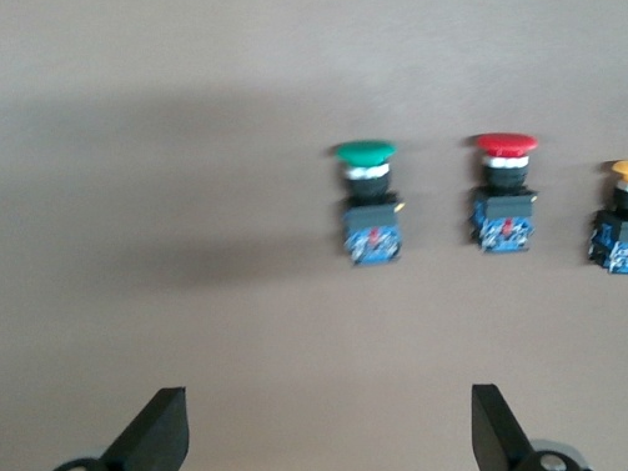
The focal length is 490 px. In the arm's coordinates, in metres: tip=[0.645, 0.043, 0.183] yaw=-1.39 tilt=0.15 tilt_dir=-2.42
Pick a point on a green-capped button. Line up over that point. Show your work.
Green-capped button: at (371, 153)
Spot straight below the gripper: (322, 239)
Gap right in the picture ≈ 0.032 m
Gap up in the picture ≈ 0.063 m
Picture right, in the arm's axes = (cos(yaw), sin(yaw)) = (cos(-1.39), sin(-1.39)) = (0.180, -0.984)
Picture up, in the arm's axes = (-sin(yaw), cos(yaw)) = (0.984, 0.180)
Move = gap right · picture right + gap up · picture up = 0.032 · (0.180, -0.984) + 0.063 · (0.984, 0.180) = (0.068, -0.020) m
Goal = tip + move = (0.645, 0.043) + (0.068, -0.020) = (0.713, 0.023) m
Length of the move = √(0.068² + (-0.020)²) = 0.071 m
Lined up before moving (within 0.02 m)? 0.071 ≥ 0.02, so no
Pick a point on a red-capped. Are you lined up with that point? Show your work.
Red-capped: at (498, 144)
Spot straight below the gripper: (322, 239)
Gap right in the picture ≈ 0.113 m
Gap up in the picture ≈ 0.068 m
Picture right, in the arm's axes = (cos(yaw), sin(yaw)) = (cos(-1.39), sin(-1.39)) = (0.180, -0.984)
Picture up, in the arm's axes = (-sin(yaw), cos(yaw)) = (0.984, 0.180)
Move = gap right · picture right + gap up · picture up = 0.113 · (0.180, -0.984) + 0.068 · (0.984, 0.180) = (0.087, -0.099) m
Goal = tip + move = (0.645, 0.043) + (0.087, -0.099) = (0.732, -0.056) m
Length of the move = √(0.087² + (-0.099)²) = 0.132 m
Lined up (within 0.02 m)? 0.132 ≥ 0.02, so no
